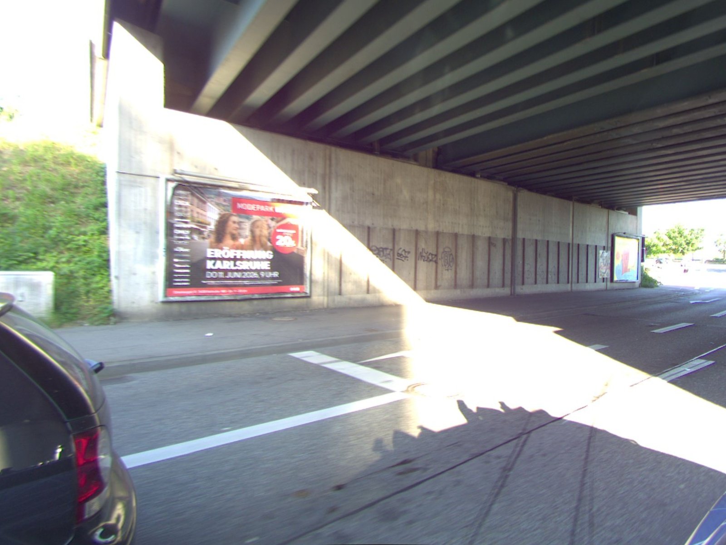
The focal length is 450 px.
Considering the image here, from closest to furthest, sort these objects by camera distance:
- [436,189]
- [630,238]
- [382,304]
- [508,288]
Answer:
[382,304] < [436,189] < [508,288] < [630,238]

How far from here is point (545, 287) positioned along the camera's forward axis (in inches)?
817

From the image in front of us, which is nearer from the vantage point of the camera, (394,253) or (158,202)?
(158,202)

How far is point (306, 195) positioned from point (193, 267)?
357cm

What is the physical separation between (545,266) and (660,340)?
1196cm

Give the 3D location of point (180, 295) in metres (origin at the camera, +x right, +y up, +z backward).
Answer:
(-4.11, -0.50, -10.35)

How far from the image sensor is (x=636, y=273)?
27356mm

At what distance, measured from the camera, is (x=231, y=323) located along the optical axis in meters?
9.79

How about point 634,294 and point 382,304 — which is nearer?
point 382,304

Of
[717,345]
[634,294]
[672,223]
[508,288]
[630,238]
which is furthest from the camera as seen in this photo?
[672,223]

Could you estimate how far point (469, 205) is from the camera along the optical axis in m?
17.1

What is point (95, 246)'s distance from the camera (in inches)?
440

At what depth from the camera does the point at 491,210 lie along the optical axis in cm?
1791

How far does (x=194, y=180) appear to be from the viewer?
10.5 meters

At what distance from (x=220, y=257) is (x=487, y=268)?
1088 centimetres

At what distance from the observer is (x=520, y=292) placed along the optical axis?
19129 millimetres

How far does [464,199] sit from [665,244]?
76260 mm

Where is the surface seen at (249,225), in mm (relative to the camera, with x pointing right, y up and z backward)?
(-2842, 1149, -11407)

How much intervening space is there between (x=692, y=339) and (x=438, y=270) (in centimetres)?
808

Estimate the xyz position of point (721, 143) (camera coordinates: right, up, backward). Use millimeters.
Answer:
(11244, 3891, -13692)

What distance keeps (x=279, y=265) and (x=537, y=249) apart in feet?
43.1

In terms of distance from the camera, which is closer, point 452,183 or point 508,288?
point 452,183

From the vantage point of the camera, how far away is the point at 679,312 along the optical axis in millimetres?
14717
